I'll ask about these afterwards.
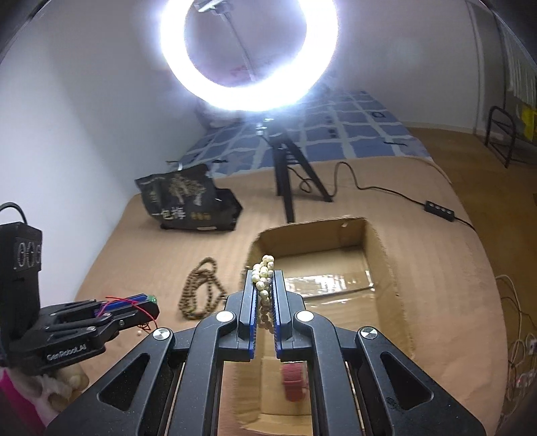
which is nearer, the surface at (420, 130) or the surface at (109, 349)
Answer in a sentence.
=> Of the surface at (109, 349) and the surface at (420, 130), the one nearer the lens is the surface at (109, 349).
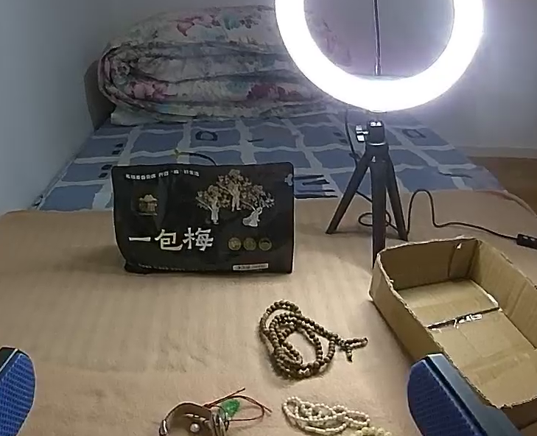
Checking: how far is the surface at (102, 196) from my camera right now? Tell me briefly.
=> The surface at (102, 196) is at a depth of 83.3 centimeters.
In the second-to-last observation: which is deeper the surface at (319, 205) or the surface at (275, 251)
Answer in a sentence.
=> Out of the surface at (319, 205) and the surface at (275, 251), the one further from the camera is the surface at (319, 205).
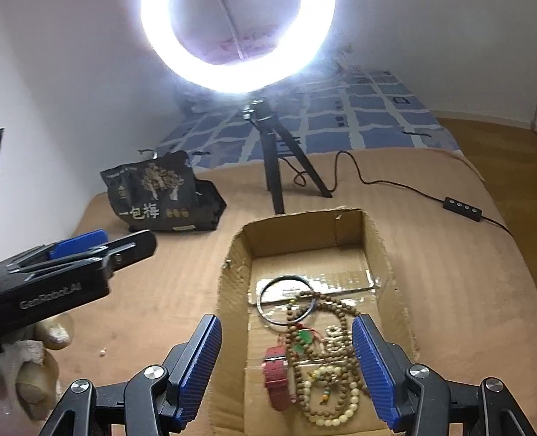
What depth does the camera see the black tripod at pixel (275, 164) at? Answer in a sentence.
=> The black tripod at pixel (275, 164) sits 38.1 centimeters from the camera.
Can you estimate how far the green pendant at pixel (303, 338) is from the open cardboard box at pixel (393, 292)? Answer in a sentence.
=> The Euclidean distance from the open cardboard box at pixel (393, 292) to the green pendant at pixel (303, 338) measures 10.6 centimeters.
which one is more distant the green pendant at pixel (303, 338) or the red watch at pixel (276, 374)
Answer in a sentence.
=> Comparing the red watch at pixel (276, 374) and the green pendant at pixel (303, 338), the more distant object is the green pendant.
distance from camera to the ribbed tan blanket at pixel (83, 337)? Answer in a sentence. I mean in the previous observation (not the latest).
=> Measured from the camera, the ribbed tan blanket at pixel (83, 337) is 47.0 centimeters away.
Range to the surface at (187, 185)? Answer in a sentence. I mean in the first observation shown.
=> The range from the camera to the surface at (187, 185) is 37.2 centimeters.
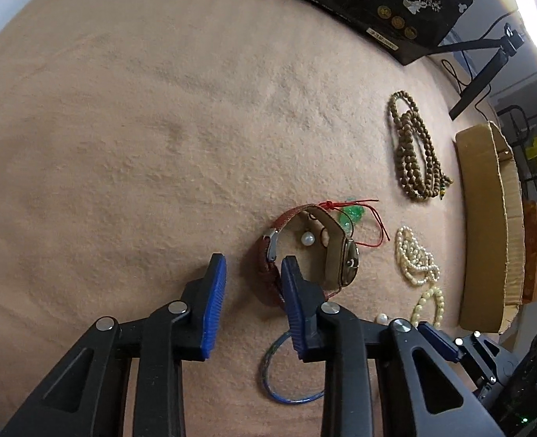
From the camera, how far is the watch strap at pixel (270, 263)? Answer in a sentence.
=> The z-distance from the camera to the watch strap at pixel (270, 263) is 13.1 centimeters.
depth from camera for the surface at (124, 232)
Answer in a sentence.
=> Looking through the camera, the surface at (124, 232) is about 11.3 centimeters away.
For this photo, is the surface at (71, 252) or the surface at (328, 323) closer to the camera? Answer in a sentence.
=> Between the surface at (71, 252) and the surface at (328, 323), the one closer to the camera is the surface at (328, 323).
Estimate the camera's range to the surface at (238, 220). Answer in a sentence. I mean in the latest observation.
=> The distance from the camera to the surface at (238, 220) is 13.5 centimeters.
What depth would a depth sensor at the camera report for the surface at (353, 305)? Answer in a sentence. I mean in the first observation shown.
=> Measured from the camera, the surface at (353, 305) is 23.6 centimeters away.
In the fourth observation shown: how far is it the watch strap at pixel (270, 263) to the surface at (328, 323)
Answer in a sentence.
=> Taking depth into account, the watch strap at pixel (270, 263) and the surface at (328, 323) are 6.1 centimeters apart.
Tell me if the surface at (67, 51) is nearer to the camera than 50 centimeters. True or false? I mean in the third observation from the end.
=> False.
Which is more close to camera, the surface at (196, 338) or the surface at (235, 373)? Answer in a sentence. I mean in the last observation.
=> From the camera's viewpoint, the closer of the surface at (196, 338) and the surface at (235, 373) is the surface at (196, 338).
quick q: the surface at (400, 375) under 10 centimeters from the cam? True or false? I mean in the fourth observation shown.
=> True.
